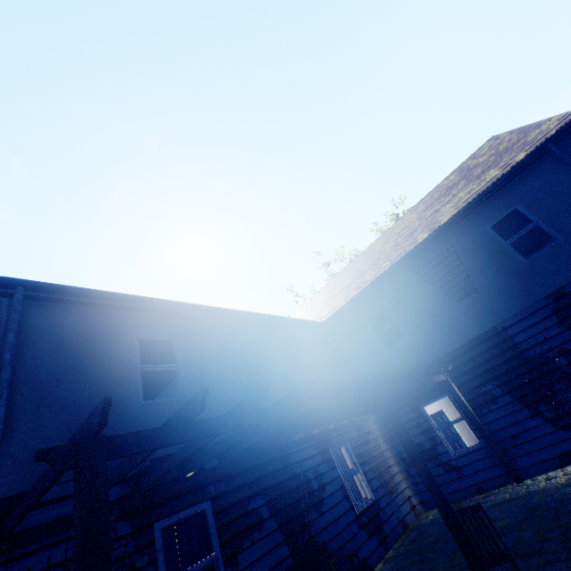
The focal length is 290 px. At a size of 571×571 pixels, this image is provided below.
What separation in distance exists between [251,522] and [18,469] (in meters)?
3.96

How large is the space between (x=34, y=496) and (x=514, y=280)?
10.9m

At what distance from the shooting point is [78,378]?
5.14 metres

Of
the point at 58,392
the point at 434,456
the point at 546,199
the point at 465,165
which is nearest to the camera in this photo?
the point at 58,392

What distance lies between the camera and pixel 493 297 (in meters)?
8.59

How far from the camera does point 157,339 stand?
6.72 m

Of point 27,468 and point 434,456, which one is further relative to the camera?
point 434,456

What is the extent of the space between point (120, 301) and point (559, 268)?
36.7 ft

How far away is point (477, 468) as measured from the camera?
8141 mm

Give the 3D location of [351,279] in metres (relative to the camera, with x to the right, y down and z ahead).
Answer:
(3.25, -0.29, 14.16)

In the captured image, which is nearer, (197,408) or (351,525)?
(197,408)

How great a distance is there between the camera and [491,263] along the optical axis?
28.8 ft

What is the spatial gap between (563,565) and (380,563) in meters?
4.24

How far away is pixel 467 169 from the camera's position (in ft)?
41.9

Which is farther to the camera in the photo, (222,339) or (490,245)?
(490,245)

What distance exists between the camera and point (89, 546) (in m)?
1.72

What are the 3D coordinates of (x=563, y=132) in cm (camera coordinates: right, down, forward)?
(767, -422, 788)

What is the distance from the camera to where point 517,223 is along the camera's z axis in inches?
612

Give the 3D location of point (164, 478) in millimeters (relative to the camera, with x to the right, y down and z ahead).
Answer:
(-2125, 3396, 5020)

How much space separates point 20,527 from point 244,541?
3434mm

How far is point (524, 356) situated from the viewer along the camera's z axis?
311 inches

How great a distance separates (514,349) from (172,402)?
9.09 m

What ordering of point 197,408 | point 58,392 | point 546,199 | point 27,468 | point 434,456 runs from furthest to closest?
point 434,456 > point 546,199 > point 58,392 > point 27,468 > point 197,408
